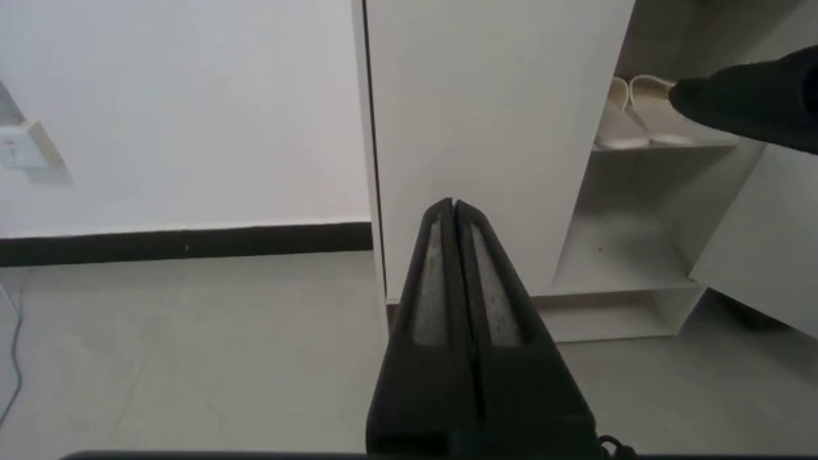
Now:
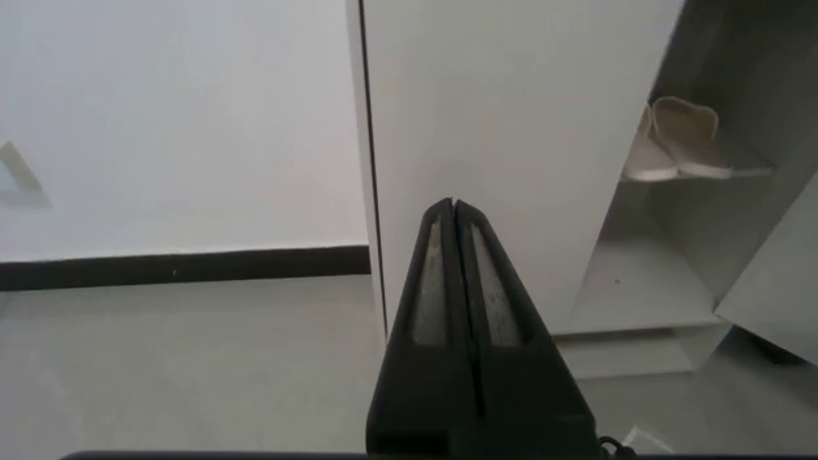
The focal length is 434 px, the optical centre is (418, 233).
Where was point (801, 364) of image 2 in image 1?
[777, 328]
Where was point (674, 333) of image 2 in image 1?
[654, 299]
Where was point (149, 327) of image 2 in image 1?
[163, 298]
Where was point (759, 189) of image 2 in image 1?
[725, 158]
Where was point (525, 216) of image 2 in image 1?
[509, 176]
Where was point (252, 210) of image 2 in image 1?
[260, 188]
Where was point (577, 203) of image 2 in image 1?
[555, 164]
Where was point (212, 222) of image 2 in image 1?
[222, 199]
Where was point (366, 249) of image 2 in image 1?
[369, 225]
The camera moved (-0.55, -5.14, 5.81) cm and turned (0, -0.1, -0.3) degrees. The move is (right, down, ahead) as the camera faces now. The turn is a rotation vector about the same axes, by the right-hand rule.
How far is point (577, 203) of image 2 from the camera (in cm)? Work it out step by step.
In image 1: (555, 164)
Lens distortion: small
With the camera's turn undone = (555, 164) rotated by (0, 0.1, 0.3) degrees = (556, 165)
Shift in y = 165 - 203 = -38 px
Pixels from centre = 165 - 233 = -68 px
Depth = (focal length · move down - pixels from centre · move ahead) / shift = (434 · (-5.14) - (-68) · 5.81) / (-38) = (-2230.76 - (-395.08)) / (-38) = -1835.68 / (-38) = 48.3 cm
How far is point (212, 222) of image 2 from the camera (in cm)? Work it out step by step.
In image 1: (222, 199)
Lens distortion: small
With the camera's turn undone = (222, 199) rotated by (0, 0.1, 0.3) degrees = (223, 198)
Shift in y = 198 - 222 = -24 px
Pixels from centre = 198 - 233 = -35 px
Depth = (focal length · move down - pixels from centre · move ahead) / shift = (434 · (-5.14) - (-35) · 5.81) / (-24) = (-2230.76 - (-203.35)) / (-24) = -2027.41 / (-24) = 84.5 cm
